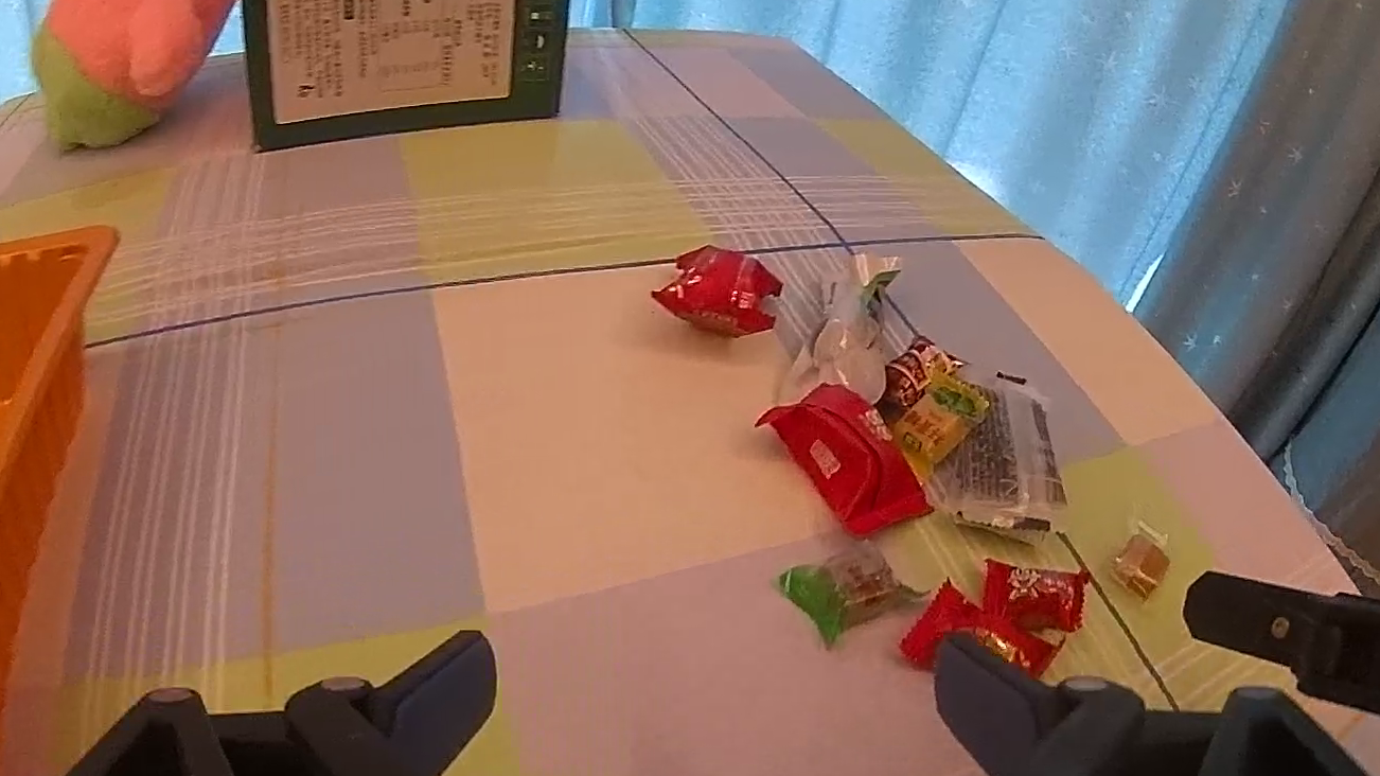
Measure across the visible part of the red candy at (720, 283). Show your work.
Real size ≈ 3.6 cm
Endpoints: (707, 330), (730, 252)
Apparent size = √((730 − 707)² + (330 − 252)²) = 81 px
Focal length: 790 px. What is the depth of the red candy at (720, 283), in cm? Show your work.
Distance = focal length × real size ÷ apparent size = 790 × 3.6 ÷ 81 = 35.1 cm
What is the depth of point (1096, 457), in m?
0.340
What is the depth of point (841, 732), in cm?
22.7
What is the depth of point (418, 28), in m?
0.404
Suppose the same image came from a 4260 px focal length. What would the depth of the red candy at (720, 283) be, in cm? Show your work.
Distance = focal length × real size ÷ apparent size = 4260 × 3.6 ÷ 81 = 189.3 cm
